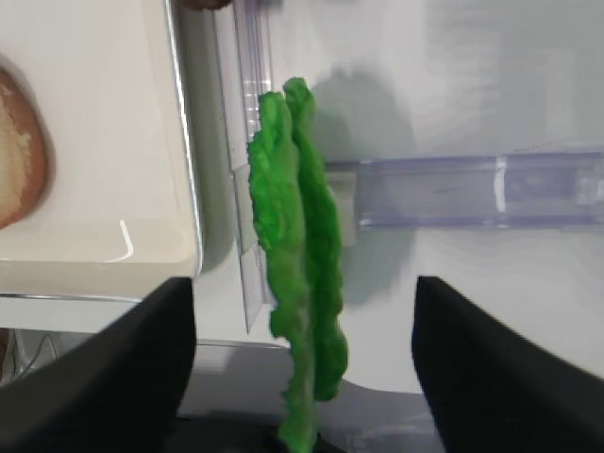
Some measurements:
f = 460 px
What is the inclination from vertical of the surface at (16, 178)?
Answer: 79°.
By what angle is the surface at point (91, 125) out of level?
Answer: 1°.
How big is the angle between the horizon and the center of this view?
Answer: 68°.
